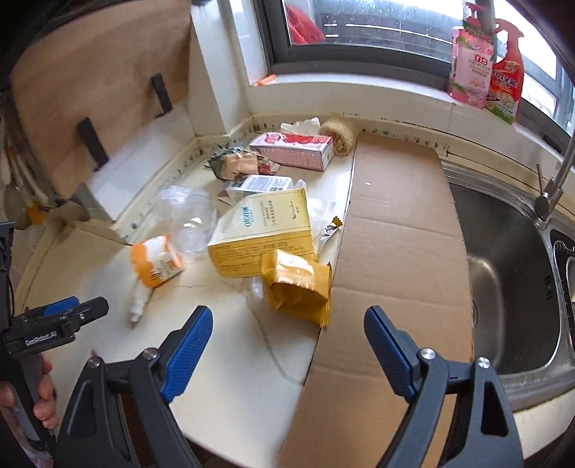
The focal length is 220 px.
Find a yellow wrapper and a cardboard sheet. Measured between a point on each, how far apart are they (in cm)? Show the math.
Yellow wrapper: pixel (296, 283), depth ~ 17.7 cm
Cardboard sheet: pixel (402, 260), depth ~ 20.8 cm
Difference in the image plane ~ 11.3 cm
Depth difference = 20.8 - 17.7 = 3.1 cm
Distance = sqrt(difference in the image plane**2 + depth difference**2) = sqrt(11.3**2 + 3.1**2) = 11.7 cm
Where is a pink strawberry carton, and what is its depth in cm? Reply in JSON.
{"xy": [304, 152], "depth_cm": 30.1}
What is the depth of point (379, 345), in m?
0.092
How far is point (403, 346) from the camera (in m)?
0.076
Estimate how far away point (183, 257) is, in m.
0.262
